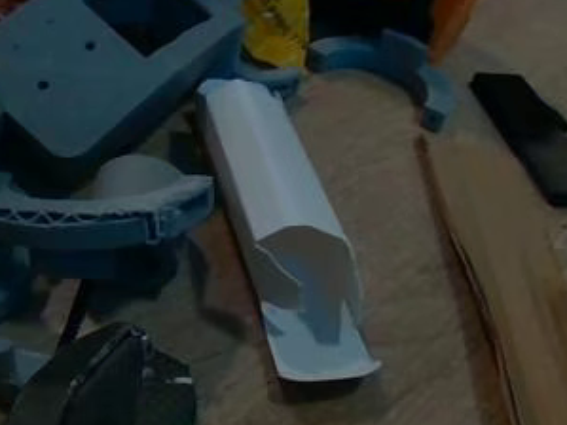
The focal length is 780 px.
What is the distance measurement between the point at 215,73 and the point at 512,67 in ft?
0.519

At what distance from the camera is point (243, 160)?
0.787 feet

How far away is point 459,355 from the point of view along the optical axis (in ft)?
0.747

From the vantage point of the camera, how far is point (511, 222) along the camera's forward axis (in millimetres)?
270

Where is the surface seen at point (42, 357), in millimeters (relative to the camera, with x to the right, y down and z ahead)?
(-59, 36, 192)

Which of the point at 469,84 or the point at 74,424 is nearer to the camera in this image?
the point at 74,424

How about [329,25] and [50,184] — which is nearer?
[50,184]

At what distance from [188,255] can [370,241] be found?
2.41 inches

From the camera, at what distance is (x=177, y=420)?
0.605 feet

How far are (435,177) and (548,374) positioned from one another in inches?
3.65

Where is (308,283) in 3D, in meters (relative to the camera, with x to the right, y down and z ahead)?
(0.007, 0.021, 0.224)

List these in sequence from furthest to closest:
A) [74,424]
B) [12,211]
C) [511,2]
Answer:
[511,2], [12,211], [74,424]

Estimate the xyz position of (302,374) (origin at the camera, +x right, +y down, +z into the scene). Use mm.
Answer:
(5, 43, 205)

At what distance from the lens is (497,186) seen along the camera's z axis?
285 mm

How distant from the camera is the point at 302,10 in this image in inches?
13.11

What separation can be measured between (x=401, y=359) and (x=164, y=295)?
0.070 meters

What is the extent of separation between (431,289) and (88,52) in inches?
5.11

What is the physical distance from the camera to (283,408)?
0.199 m

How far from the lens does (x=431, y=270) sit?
0.253 m

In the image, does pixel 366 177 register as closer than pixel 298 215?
No

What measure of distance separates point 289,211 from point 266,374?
4.7cm

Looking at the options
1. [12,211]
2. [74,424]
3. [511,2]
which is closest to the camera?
[74,424]

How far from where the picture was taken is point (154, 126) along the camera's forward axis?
27.1cm
